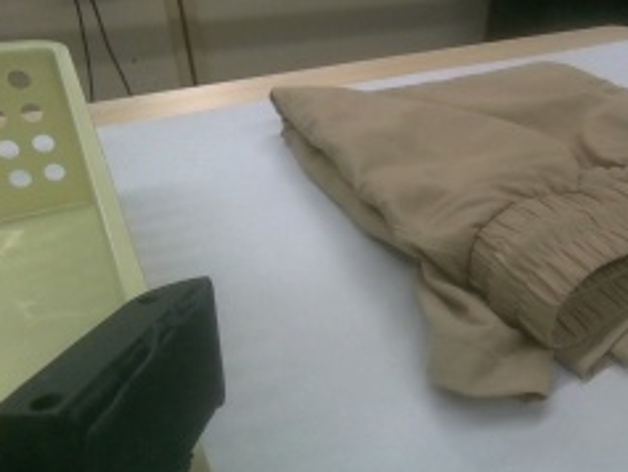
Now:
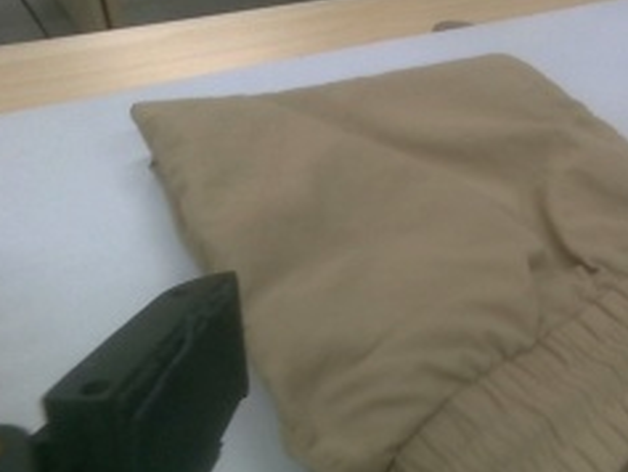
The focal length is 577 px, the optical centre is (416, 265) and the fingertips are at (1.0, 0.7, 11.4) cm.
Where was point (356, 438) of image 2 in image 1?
[449, 224]
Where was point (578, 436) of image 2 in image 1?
[613, 227]
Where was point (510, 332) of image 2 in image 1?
[557, 179]
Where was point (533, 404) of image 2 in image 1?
[579, 209]
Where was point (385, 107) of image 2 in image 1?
[453, 94]
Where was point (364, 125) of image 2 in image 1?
[438, 101]
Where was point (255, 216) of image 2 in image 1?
[365, 133]
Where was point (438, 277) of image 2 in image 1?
[500, 160]
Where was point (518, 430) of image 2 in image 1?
[567, 218]
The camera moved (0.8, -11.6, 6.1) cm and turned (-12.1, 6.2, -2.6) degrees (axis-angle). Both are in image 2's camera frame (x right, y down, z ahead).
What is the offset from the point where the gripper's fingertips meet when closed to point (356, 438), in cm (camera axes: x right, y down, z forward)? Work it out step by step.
In image 1: (449, 224)
Lens distortion: small
Corrected for the turn = (449, 224) rotated by (12.1, -6.2, 2.6) degrees = (391, 98)
Shift in y = 98 - 438 = -340 px
Pixels from centre = 98 - 265 = -167 px
Depth = (focal length · move down - pixels from centre · move ahead) / shift = (577 · (-11.6) - (-167) · 6.1) / (-340) = (-6693.2 - (-1018.7)) / (-340) = -5674.5 / (-340) = 16.7 cm
Right of the camera = (x - centre x) · depth / focal length = (356 - 416) · 16.7 / 577 = -1.7 cm
Down from the camera = (y - centre y) · depth / focal length = (438 - 265) · 16.7 / 577 = 5.0 cm
From the fingertips = (right, down, depth) - fingertips = (-1.7, 5.0, 16.7) - (1.0, 0.7, 11.4) = (-2.7, 4.3, 5.3) cm
Would the fingertips close on that exact spot? no
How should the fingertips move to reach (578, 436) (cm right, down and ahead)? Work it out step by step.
In image 1: (613, 227)
Lens distortion: small
Corrected for the turn = (613, 227) rotated by (12.1, -6.2, 2.6) degrees = (555, 112)
Shift in y = 112 - 436 = -324 px
Pixels from centre = 112 - 265 = -153 px
Depth = (focal length · move down - pixels from centre · move ahead) / shift = (577 · (-11.6) - (-153) · 6.1) / (-324) = (-6693.2 - (-933.3)) / (-324) = -5759.9 / (-324) = 17.8 cm
Right of the camera = (x - centre x) · depth / focal length = (578 - 416) · 17.8 / 577 = 5.0 cm
Down from the camera = (y - centre y) · depth / focal length = (436 - 265) · 17.8 / 577 = 5.3 cm
From the fingertips = (right, down, depth) - fingertips = (5.0, 5.3, 17.8) - (1.0, 0.7, 11.4) = (4.0, 4.6, 6.4) cm
Would the fingertips close on that exact spot? no
